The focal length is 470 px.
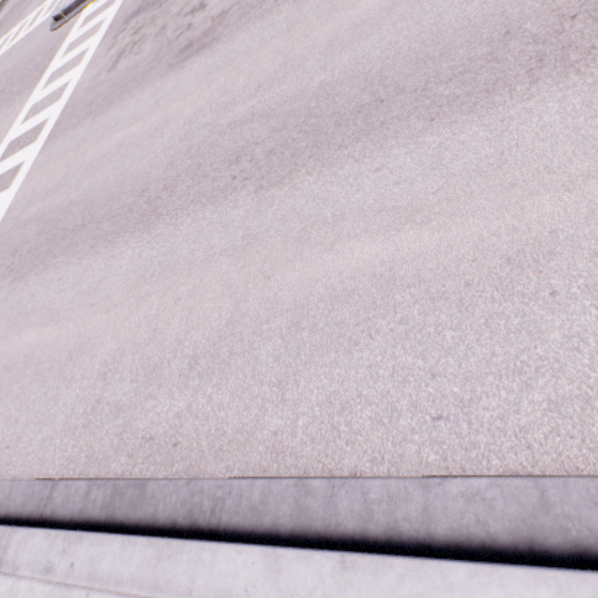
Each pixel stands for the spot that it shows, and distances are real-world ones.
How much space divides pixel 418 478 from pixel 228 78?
20.4ft

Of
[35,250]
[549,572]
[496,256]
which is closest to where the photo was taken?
[549,572]

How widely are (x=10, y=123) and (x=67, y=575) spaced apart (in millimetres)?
13435

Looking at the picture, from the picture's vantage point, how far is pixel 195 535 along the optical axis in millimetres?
3557

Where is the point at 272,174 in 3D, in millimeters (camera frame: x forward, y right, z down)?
(5083, -274, -1387)

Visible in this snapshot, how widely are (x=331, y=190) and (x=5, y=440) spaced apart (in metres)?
4.66

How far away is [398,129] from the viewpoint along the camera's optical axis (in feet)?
13.9

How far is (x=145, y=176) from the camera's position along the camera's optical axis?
22.7 ft

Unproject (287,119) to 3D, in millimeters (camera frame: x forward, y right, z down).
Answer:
(5413, -126, -2155)

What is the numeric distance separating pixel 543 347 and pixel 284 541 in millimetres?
2008

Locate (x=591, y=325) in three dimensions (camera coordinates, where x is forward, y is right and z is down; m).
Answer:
(2.59, 1.70, 0.15)

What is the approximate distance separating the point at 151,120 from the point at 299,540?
6929mm

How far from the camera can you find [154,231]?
6.01m

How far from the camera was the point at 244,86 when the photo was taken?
641cm

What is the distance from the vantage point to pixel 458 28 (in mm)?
4350

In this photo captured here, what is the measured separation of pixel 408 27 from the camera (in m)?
4.84

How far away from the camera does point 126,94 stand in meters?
9.10

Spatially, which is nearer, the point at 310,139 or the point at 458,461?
the point at 458,461

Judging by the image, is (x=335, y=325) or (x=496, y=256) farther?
(x=335, y=325)

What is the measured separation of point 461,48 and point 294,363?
3.35 m

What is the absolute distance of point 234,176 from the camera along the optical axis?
5515mm

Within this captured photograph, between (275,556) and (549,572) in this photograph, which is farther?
(275,556)

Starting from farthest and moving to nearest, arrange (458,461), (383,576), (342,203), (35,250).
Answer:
(35,250) > (342,203) > (458,461) > (383,576)
